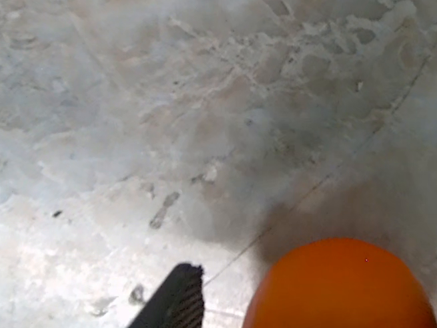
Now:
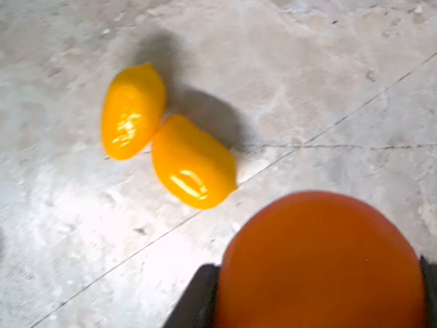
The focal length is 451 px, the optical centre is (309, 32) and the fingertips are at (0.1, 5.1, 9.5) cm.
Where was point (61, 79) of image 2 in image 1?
out of view
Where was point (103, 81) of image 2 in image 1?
out of view
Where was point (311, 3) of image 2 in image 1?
[6, 184]
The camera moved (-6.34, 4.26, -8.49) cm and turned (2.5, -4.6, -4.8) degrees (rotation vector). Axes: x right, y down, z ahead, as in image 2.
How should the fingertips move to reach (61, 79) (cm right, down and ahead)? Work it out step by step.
Match in image 1: out of view, so can't triangulate
Depth ≈ 19.6 cm
Right of the camera ≈ -10.9 cm
Down from the camera ≈ 1.9 cm
Offset = (right, down, depth) - fingertips = (-10.9, 1.9, 19.6) - (0.1, 5.1, 9.5) = (-11.0, -3.2, 10.1) cm
Between the fingers? no
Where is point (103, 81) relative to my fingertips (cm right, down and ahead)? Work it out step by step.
Match in image 1: out of view, so can't triangulate
Depth ≈ 19.5 cm
Right of the camera ≈ -9.0 cm
Down from the camera ≈ 2.0 cm
Offset = (right, down, depth) - fingertips = (-9.0, 2.0, 19.5) - (0.1, 5.1, 9.5) = (-9.1, -3.1, 10.0) cm
Between the fingers? no
